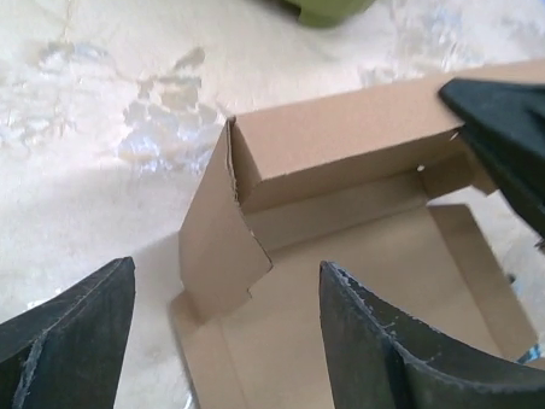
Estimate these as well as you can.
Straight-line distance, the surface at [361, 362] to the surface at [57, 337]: 6.0 centimetres.
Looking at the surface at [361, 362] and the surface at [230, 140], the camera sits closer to the surface at [361, 362].
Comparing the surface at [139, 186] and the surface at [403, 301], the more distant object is the surface at [403, 301].
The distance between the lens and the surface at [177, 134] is 32.0 centimetres.
